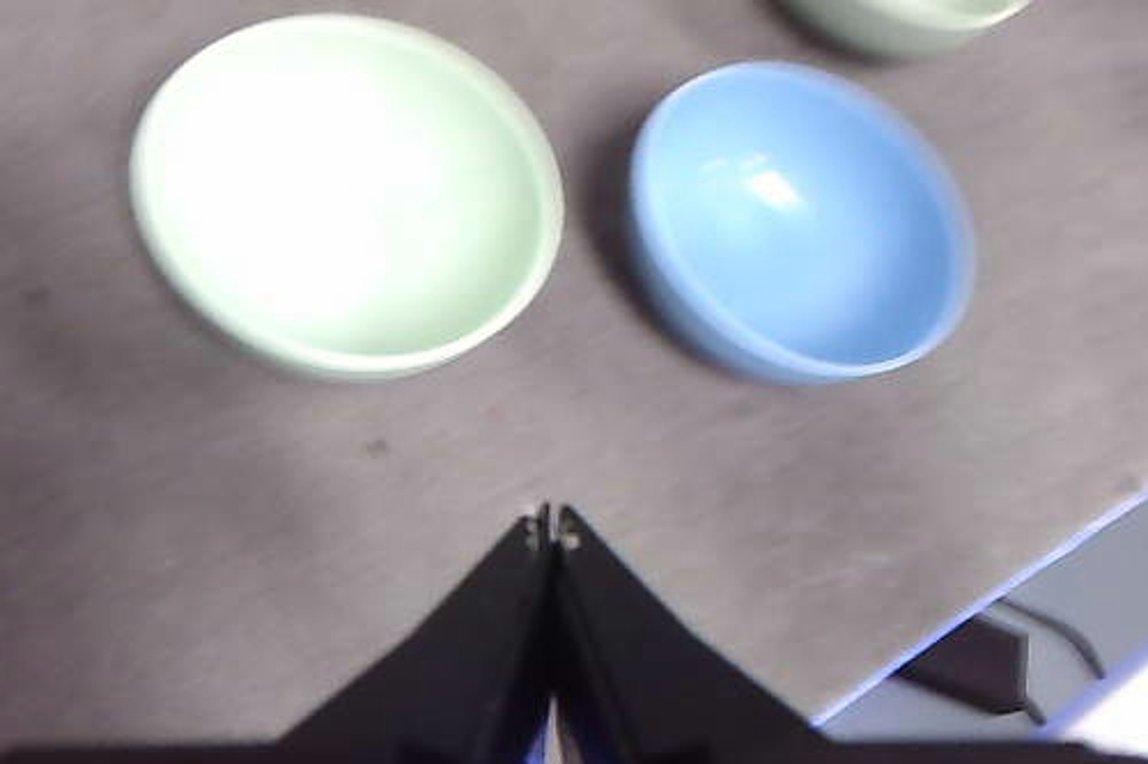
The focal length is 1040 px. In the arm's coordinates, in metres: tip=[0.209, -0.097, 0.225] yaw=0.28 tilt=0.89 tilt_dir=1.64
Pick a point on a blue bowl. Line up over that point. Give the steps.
Blue bowl: at (800, 219)
Spot straight below the gripper: (375, 761)
Gap right in the image ≈ 0.165 m
Gap up in the image ≈ 0.221 m
Image right, in the arm's axes = (cos(yaw), sin(yaw)) = (cos(0.28), sin(0.28)) = (0.961, 0.276)
Image up, in the arm's axes = (-sin(yaw), cos(yaw)) = (-0.276, 0.961)
Move = gap right · image right + gap up · image up = 0.165 · (0.961, 0.276) + 0.221 · (-0.276, 0.961) = (0.098, 0.258) m
Goal = tip + move = (0.209, -0.097) + (0.098, 0.258) = (0.307, 0.161) m
Distance to move = √(0.098² + 0.258²) = 0.276 m
Lined up to begin with (within 0.02 m)? 0.276 ≥ 0.02, so no
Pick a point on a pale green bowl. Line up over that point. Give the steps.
Pale green bowl: at (350, 191)
Spot straight below the gripper: (375, 761)
Gap right in the image ≈ -0.027 m
Gap up in the image ≈ 0.199 m
Image right, in the arm's axes = (cos(yaw), sin(yaw)) = (cos(0.28), sin(0.28)) = (0.961, 0.276)
Image up, in the arm's axes = (-sin(yaw), cos(yaw)) = (-0.276, 0.961)
Move = gap right · image right + gap up · image up = -0.027 · (0.961, 0.276) + 0.199 · (-0.276, 0.961) = (-0.081, 0.184) m
Goal = tip + move = (0.209, -0.097) + (-0.081, 0.184) = (0.128, 0.087) m
Distance to move = √((-0.081)² + 0.184²) = 0.201 m
Lined up to begin with (within 0.02 m)? 0.201 ≥ 0.02, so no
